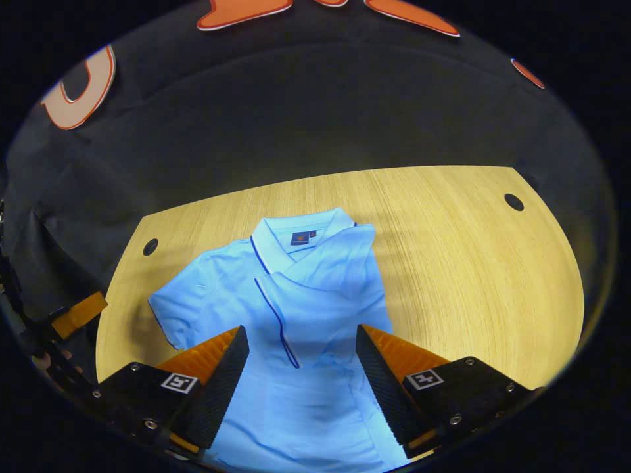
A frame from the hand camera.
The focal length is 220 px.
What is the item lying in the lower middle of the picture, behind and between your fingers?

It is a light blue short-sleeved polo shirt with a collar.

Which is the far one, pixel x=191, y=98 or pixel x=165, y=329? Format: JSON

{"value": "pixel x=165, y=329"}

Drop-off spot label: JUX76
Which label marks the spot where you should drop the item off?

JUX76

camera to the desk located at x=465, y=263 distance pls
Use centimetres. Format: JSON

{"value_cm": 25.4}

Estimate how far from the lens the spot located at x=328, y=289 is. Use centimetres. Format: JSON

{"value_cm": 26.6}

Does the gap between the lens and pixel x=130, y=247 exceed 80 centimeters? Format: JSON

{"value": false}

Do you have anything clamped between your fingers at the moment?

Nothing clearly gripped

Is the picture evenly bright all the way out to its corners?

No, the corners are black

